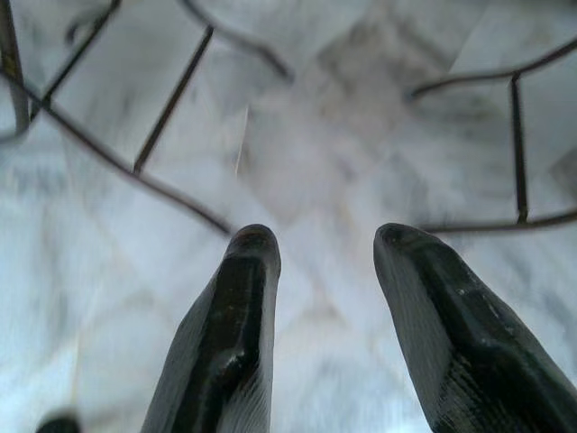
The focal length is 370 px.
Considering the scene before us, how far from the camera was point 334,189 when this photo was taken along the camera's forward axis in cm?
82.9

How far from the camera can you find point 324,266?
74.4cm

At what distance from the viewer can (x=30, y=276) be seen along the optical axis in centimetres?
72.8

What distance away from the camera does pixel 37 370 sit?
2.134ft

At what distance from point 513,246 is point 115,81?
3.432 ft

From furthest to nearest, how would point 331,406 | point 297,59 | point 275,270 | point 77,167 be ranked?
point 297,59, point 77,167, point 331,406, point 275,270

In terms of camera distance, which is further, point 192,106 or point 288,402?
point 192,106

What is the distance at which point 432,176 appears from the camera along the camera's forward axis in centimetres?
84.8

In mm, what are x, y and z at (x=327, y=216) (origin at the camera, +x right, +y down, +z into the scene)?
(95, 6, 801)

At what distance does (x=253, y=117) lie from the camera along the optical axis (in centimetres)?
90.9

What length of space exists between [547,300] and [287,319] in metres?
0.538

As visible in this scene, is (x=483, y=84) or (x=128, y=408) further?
(x=483, y=84)

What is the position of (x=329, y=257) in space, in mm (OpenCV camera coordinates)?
(93, 90, 756)

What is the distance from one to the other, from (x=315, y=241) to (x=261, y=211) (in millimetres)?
137

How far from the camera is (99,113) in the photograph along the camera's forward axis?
90.3cm

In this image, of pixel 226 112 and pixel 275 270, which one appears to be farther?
pixel 226 112

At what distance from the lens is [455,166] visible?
0.860m

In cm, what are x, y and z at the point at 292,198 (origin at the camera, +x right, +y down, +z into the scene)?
(1.7, -3.5, 81.9)

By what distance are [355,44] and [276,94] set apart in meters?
0.295

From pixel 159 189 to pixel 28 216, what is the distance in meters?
0.339

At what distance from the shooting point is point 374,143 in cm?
87.9

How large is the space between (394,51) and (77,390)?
42.68 inches

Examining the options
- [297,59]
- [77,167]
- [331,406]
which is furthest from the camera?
[297,59]
